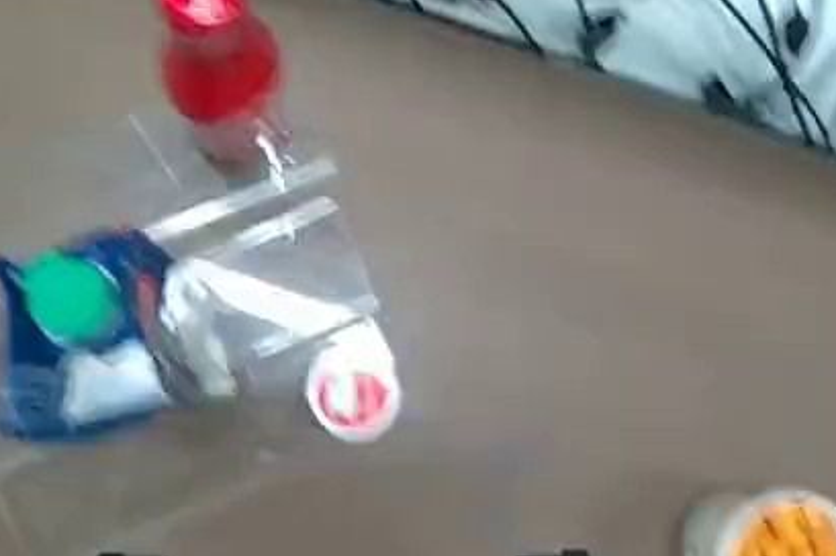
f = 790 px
The real width of the green cap is roughly 3.3 centimetres.
